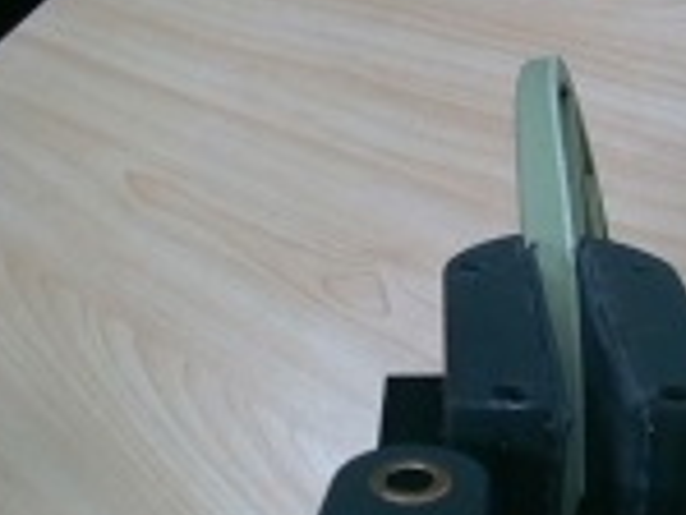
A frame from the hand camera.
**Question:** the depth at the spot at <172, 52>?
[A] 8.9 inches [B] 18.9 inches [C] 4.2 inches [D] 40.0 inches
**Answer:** B

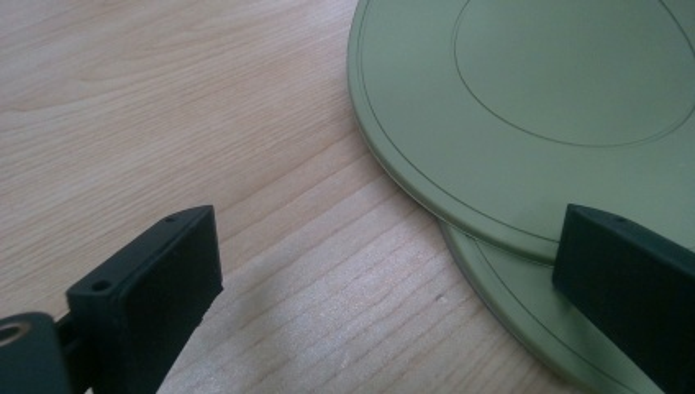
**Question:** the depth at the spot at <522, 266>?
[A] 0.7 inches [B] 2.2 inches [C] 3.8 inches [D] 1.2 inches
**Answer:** C

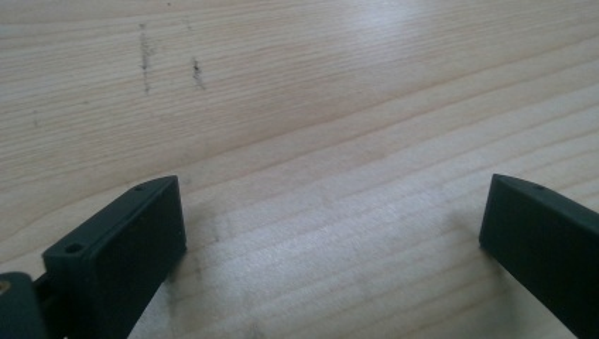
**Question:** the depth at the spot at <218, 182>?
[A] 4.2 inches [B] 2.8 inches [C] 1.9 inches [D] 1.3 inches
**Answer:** A

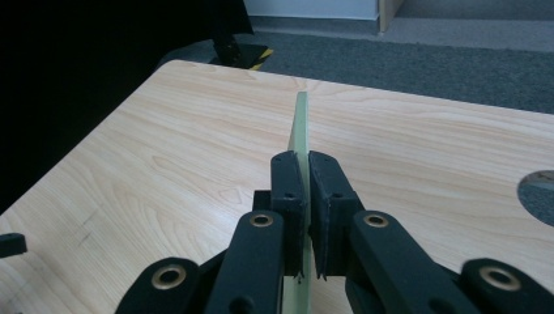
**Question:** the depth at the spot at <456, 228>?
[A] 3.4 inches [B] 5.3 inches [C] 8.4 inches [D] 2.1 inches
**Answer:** C

